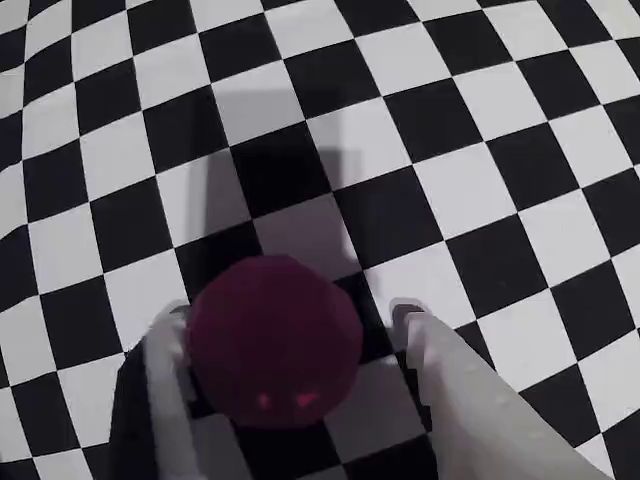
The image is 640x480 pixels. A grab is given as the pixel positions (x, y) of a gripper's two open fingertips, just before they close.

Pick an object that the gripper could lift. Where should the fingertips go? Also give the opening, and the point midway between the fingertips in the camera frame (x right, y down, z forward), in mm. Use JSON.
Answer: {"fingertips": [[211, 452], [349, 245]], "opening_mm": 56, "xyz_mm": [-17, 25, 114]}

